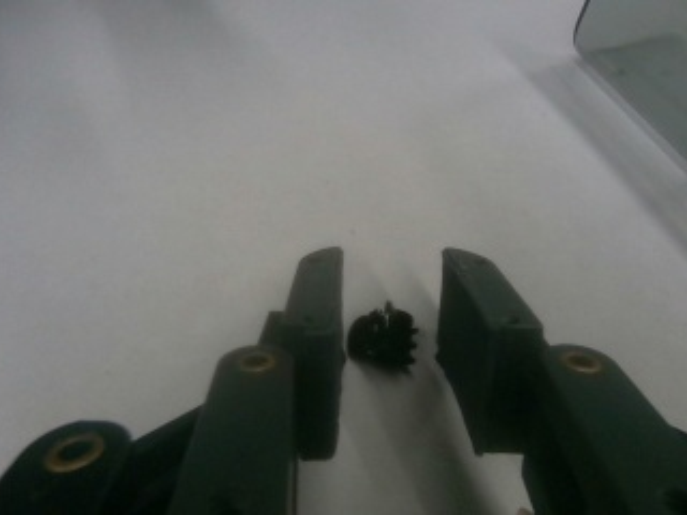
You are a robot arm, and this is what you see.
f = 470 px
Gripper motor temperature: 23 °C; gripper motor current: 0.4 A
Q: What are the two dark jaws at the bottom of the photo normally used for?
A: Gripping and holding objects
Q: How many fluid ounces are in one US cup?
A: 8 fluid ounces
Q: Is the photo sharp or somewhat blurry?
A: Somewhat blurry
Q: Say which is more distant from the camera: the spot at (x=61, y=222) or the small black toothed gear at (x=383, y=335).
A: spot at (x=61, y=222)
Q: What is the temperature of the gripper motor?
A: The gripper motor temperature is 23 °C.
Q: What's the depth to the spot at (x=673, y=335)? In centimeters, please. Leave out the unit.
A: 11.2
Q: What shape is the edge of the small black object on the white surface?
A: Toothed or jagged
